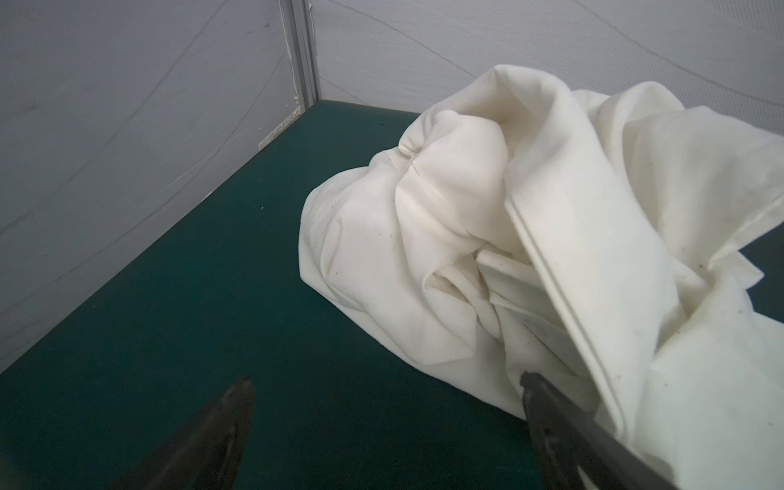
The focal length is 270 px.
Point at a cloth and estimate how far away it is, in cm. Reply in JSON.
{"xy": [535, 240], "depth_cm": 9.5}
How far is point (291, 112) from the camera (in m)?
0.415
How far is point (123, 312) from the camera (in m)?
0.193
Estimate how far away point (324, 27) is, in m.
0.383
